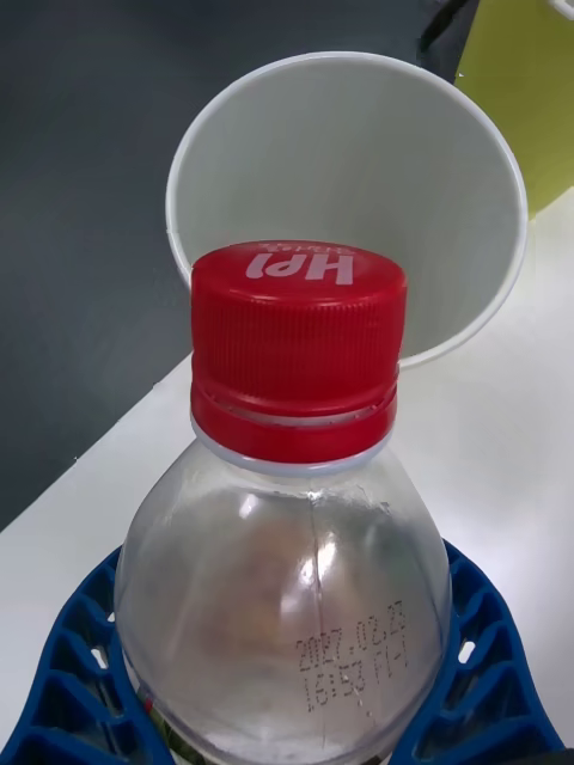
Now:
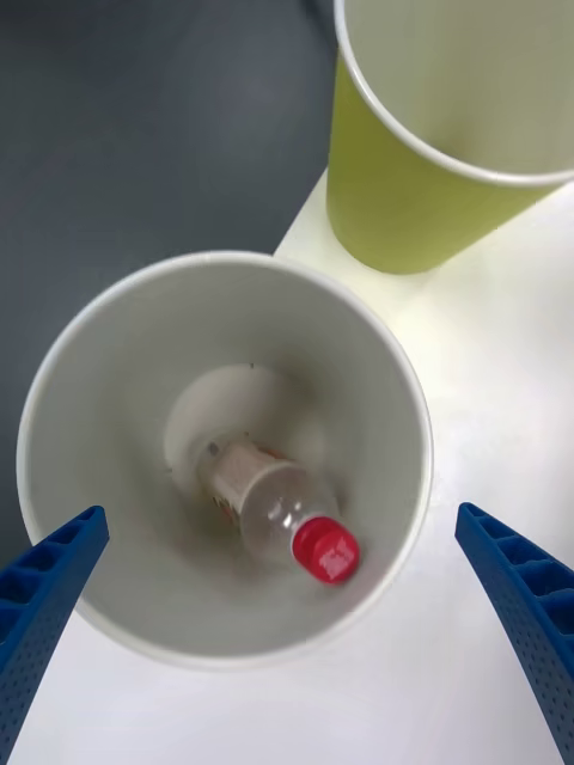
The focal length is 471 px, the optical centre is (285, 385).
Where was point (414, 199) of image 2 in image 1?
[534, 82]
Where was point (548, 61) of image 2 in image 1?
out of view
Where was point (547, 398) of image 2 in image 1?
out of view
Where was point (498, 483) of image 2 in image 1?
[551, 421]
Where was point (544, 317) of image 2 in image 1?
out of view
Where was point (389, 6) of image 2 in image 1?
out of view
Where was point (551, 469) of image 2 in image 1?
out of view
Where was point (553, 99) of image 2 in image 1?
out of view
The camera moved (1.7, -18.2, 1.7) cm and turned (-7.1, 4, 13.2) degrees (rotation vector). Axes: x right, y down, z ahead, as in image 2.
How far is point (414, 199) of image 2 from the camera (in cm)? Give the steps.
Match in image 1: (534, 82)
Lens distortion: small
Corrected for the turn = (534, 82) rotated by (7.1, -4, -13.2) degrees = (429, -47)
Parallax in y = -47 − 199 = -246 px
Pixels from centre = -47 − 385 = -432 px
Depth = (focal length × move down − pixels from centre × move ahead) / parallax = (471 × (-18.2) − (-432) × 1.7) / (-246) = (-8572.2 − (-734.4)) / (-246) = -7837.8 / (-246) = 31.9 cm
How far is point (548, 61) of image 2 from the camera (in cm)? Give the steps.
Match in image 1: out of view, so can't triangulate
Depth by eye ≈ 34.4 cm
